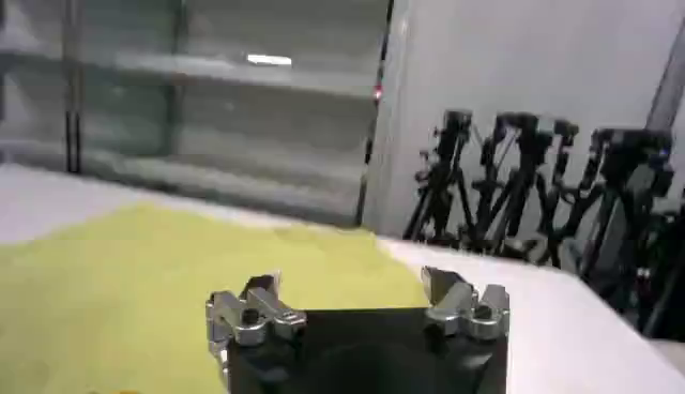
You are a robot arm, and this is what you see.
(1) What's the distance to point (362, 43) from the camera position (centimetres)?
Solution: Maybe 140.3 cm.
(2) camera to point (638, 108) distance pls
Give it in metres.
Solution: Point (638, 108) sits about 1.412 m away.
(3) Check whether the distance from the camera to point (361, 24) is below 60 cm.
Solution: No
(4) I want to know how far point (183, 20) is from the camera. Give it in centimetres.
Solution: It's 146.4 cm away.
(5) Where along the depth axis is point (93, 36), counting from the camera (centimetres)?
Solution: Somewhere near 112.4 cm.
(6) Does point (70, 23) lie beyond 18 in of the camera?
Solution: Yes
